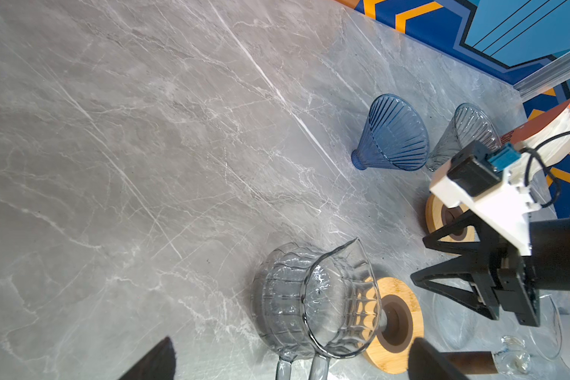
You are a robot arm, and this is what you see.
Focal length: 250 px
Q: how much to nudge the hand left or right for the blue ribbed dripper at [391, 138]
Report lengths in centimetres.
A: 14 centimetres to the right
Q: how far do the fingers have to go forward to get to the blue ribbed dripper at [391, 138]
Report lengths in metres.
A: 0.29 metres
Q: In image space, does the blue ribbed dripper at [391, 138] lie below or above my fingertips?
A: above
